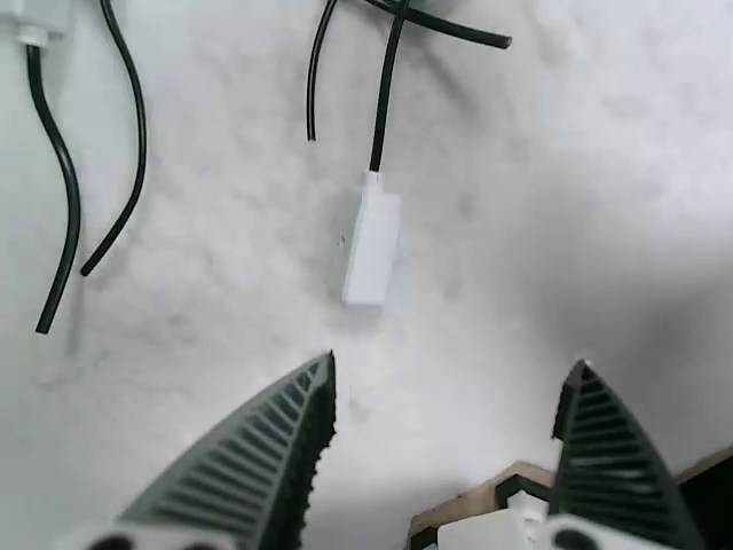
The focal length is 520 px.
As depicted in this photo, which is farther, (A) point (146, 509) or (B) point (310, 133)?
(B) point (310, 133)

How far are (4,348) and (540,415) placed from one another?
0.271 m

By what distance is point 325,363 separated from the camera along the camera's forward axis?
11.7cm

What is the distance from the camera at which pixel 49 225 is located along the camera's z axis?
0.247 metres

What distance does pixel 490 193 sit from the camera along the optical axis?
230mm

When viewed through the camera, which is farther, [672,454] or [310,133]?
[672,454]

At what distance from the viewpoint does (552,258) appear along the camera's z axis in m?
0.234

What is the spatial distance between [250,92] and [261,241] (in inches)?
2.59

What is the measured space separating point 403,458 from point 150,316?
5.69 inches

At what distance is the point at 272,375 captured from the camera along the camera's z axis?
257mm

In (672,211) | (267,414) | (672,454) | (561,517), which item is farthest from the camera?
(672,454)

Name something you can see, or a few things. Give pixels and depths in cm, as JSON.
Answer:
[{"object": "socket", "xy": [372, 246], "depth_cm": 23.9}]

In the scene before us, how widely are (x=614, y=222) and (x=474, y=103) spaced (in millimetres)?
81

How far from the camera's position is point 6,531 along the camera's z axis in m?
0.290

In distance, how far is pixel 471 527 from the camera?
22.4cm

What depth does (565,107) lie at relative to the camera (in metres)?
0.219

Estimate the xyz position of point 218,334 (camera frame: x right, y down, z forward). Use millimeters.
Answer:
(-73, 28, 254)

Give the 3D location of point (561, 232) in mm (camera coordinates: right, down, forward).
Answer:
(86, -20, 231)
